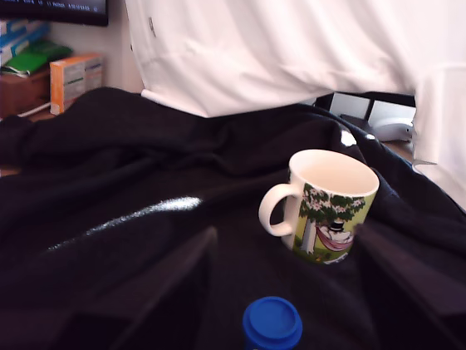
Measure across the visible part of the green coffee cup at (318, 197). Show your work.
True size ≈ 10.4 cm
Opposite edges: (293, 251), (340, 153)
Size in pixels = √((340 - 293)² + (251 - 153)²) = 109 px
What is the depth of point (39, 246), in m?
0.29
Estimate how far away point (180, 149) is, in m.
0.45
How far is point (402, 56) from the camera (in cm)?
42.2
